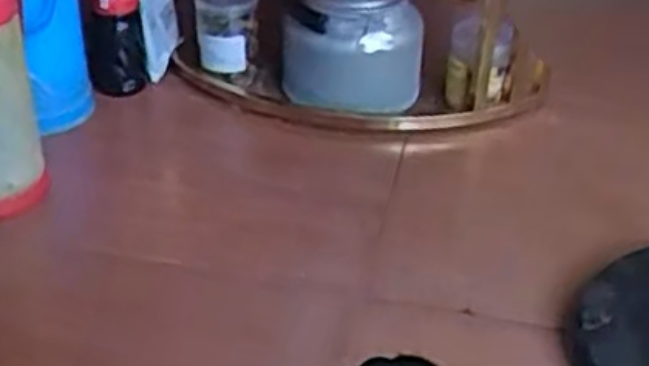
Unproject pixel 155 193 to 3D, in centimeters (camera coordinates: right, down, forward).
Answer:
(-23.3, 1.5, 132.2)

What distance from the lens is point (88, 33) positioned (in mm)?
1401

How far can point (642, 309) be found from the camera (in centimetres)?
108.6

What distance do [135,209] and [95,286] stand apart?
18.1 centimetres

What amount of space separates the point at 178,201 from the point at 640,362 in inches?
24.12

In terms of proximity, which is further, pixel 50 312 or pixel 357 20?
pixel 357 20

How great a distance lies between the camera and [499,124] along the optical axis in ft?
4.759

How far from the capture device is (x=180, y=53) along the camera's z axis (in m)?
1.561

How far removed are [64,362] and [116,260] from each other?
0.189 meters

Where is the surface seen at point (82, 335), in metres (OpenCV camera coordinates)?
(-0.269, 0.170, 1.069)

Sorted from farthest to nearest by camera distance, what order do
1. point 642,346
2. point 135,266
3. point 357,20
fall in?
point 357,20 → point 135,266 → point 642,346

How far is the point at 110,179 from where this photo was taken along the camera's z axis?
1.372m

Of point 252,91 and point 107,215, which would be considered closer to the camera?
point 107,215

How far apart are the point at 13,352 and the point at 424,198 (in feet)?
1.873

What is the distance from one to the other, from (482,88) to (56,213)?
2.123 ft

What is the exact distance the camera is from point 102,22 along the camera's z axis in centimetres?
139.5

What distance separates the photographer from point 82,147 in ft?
4.630

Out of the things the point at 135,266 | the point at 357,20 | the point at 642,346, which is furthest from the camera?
the point at 357,20

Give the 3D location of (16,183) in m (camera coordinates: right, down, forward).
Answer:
(-0.385, 0.000, 1.189)

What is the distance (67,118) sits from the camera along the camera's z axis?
139.7 centimetres

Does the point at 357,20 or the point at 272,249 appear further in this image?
the point at 357,20

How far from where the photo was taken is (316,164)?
4.581 feet

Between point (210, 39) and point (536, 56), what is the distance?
0.488m
